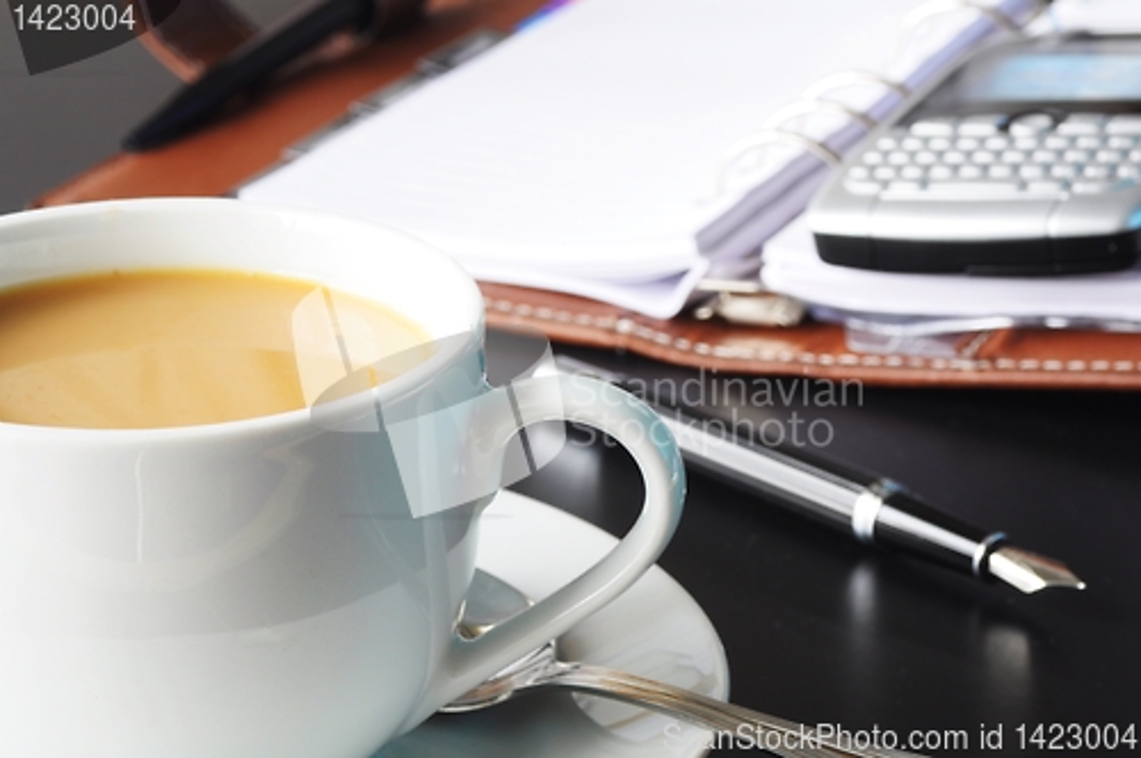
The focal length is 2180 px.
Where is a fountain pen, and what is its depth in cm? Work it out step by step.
Position in the image: (843, 494)
Opposite edges: (555, 361), (1085, 585)
Size in the image = √((1085 − 555)² + (585 − 361)²) = 575 px
Physical size ≈ 10.9 cm
Depth = focal length × physical size / size in the image = 2180 × 10.9 / 575 = 41.3 cm
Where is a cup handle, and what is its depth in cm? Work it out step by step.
Position in the image: (617, 560)
Opposite edges: (457, 695), (633, 396)
Size in the image = √((633 − 457)² + (695 − 396)²) = 347 px
Physical size ≈ 5.5 cm
Depth = focal length × physical size / size in the image = 2180 × 5.5 / 347 = 34.6 cm
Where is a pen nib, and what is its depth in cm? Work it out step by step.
Position in the image: (1030, 571)
Opposite edges: (989, 562), (1085, 583)
Size in the image = √((1085 − 989)² + (583 − 562)²) = 98 px
Physical size ≈ 1.7 cm
Depth = focal length × physical size / size in the image = 2180 × 1.7 / 98 = 37.8 cm
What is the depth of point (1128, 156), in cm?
48.4
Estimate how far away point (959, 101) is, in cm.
53.2
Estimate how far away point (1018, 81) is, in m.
0.54
